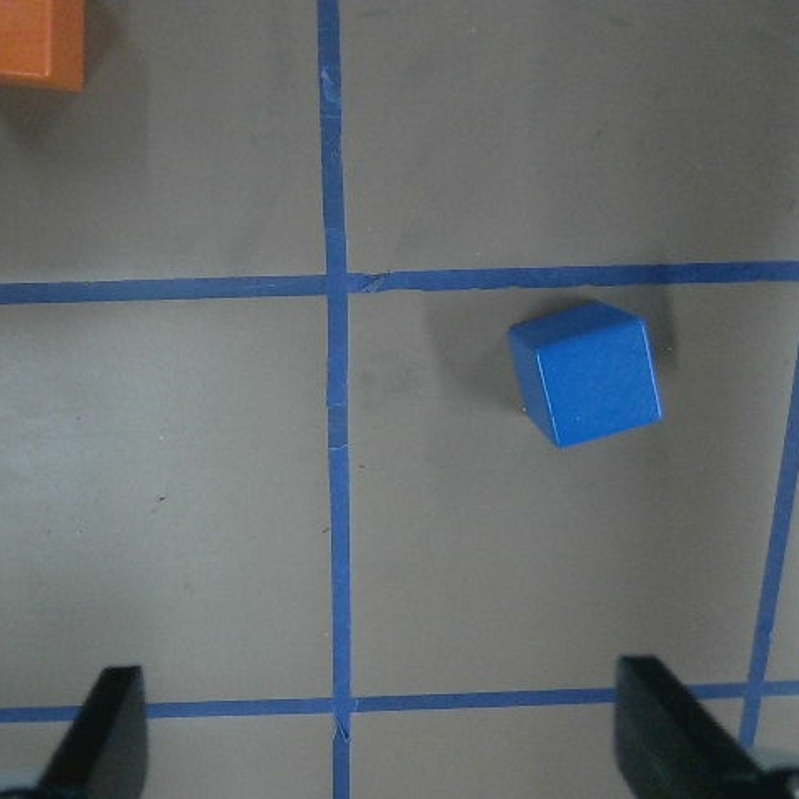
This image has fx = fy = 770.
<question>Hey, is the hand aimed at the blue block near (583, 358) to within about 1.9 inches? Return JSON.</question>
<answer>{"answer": false}</answer>
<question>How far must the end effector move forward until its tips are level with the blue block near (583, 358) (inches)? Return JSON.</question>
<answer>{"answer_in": 7}</answer>
